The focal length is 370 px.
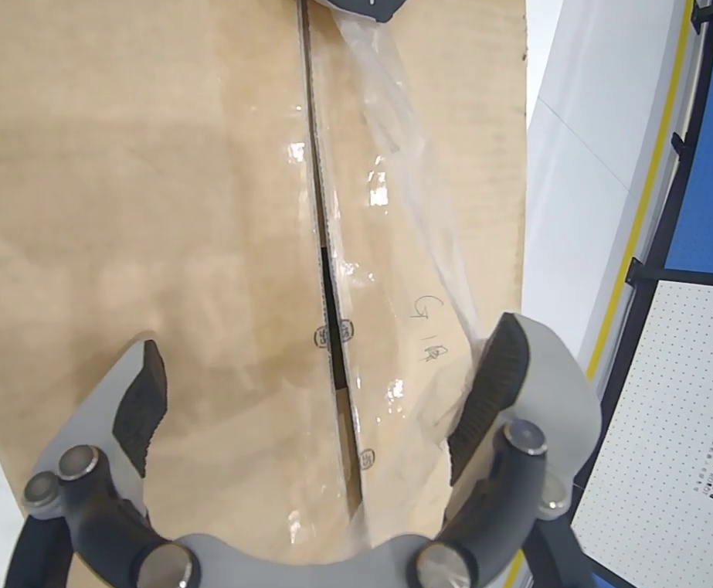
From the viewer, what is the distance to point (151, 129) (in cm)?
11.0

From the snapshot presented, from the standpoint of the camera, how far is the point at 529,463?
0.072m

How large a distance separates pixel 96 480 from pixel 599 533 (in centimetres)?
234.7

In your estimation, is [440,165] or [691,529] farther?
[691,529]

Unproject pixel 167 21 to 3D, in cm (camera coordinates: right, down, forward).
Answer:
(-5.7, -8.2, 10.7)

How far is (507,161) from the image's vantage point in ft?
0.626

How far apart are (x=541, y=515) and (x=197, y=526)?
127 mm

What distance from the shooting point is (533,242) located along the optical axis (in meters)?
1.376

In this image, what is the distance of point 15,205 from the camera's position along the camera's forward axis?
96 mm

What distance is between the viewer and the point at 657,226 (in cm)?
181.2

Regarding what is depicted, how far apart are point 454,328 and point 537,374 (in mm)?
102

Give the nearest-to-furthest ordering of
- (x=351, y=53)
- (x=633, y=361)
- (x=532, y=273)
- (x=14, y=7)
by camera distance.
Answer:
1. (x=14, y=7)
2. (x=351, y=53)
3. (x=532, y=273)
4. (x=633, y=361)

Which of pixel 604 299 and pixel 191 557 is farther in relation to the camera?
pixel 604 299

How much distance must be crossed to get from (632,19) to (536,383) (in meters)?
2.069

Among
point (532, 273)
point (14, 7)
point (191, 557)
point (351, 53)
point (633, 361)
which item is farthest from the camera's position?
point (633, 361)

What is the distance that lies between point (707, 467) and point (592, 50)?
5.494 ft

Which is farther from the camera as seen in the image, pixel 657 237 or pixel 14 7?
pixel 657 237

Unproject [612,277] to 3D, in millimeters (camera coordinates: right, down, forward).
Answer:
(1108, -56, 1705)

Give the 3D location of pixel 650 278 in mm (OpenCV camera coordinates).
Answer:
(1319, -57, 1767)

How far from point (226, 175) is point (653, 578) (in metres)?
2.354

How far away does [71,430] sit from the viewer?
0.257 feet

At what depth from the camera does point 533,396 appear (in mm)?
86

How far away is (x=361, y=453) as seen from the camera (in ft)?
0.553
